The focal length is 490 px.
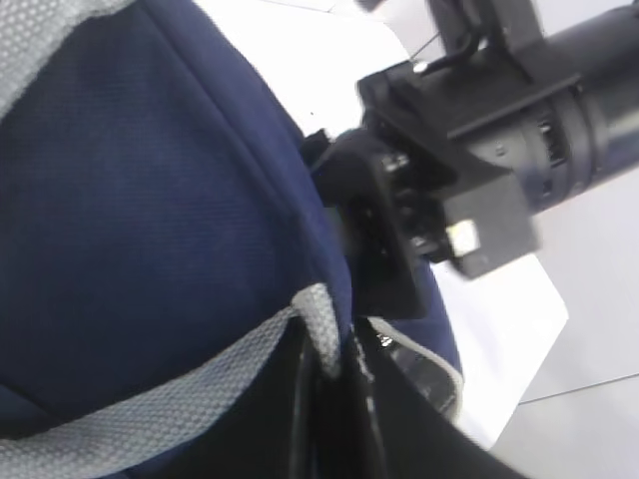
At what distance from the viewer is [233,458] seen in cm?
6.5

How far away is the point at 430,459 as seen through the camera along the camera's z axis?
0.064 metres

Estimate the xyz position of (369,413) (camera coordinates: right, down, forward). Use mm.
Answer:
(7, 29, 76)

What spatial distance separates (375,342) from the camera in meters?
0.101

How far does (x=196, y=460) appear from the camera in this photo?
0.065 metres

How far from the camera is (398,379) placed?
0.087m

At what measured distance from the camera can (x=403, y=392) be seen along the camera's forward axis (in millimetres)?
83

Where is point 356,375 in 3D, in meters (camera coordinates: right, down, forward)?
(0.006, 0.027, 0.089)

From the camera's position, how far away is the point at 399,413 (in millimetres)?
77

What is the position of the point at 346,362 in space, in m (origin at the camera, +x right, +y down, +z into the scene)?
(0.005, 0.027, 0.097)

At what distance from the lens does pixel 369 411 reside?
0.077 meters

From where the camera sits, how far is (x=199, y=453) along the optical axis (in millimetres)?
66
